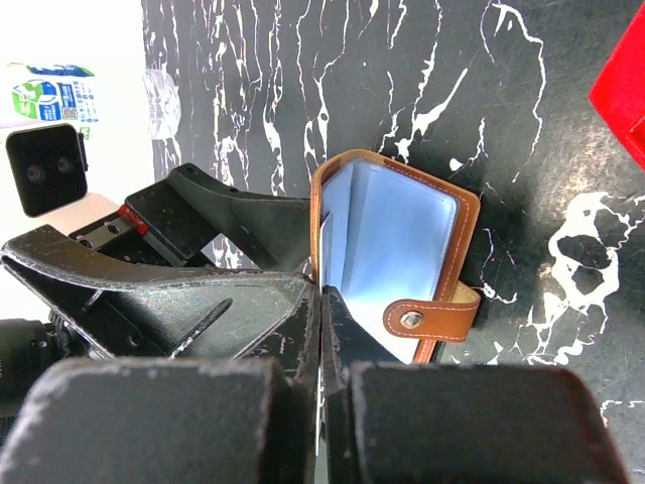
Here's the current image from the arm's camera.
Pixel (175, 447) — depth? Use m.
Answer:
0.030 meters.
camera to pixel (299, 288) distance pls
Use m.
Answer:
0.147 meters.
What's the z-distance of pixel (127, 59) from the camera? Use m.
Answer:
0.510 meters.
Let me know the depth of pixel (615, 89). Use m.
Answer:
0.090 meters.
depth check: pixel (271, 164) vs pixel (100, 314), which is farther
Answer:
Pixel (271, 164).
